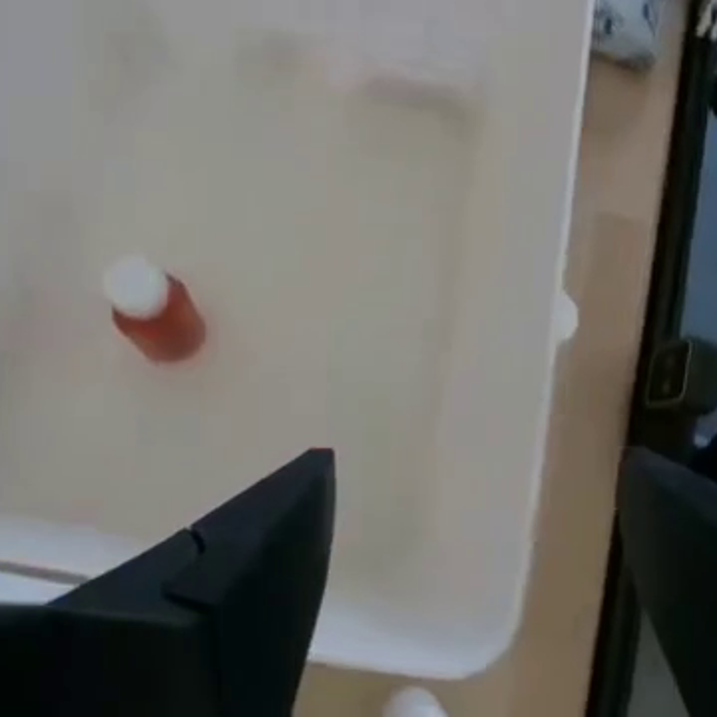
Input: From this photo, how wide is the small red bottle at pixel x=158, y=319?
(A) 0.074 m
(B) 0.042 m
Output: (B)
Input: From this photo, how wide is the white ribbed cap at pixel x=136, y=281?
(A) 0.032 m
(B) 0.017 m
(C) 0.009 m
(D) 0.005 m
Output: (A)
Input: What distance is the white ribbed cap at pixel x=136, y=281 from the camera at?
(A) 1.633 m
(B) 0.338 m
(C) 0.743 m
(D) 3.590 m
Output: (B)
Input: Could you estimate how far the small red bottle at pixel x=158, y=319 is from the camera?
(A) 0.639 m
(B) 0.352 m
Output: (B)
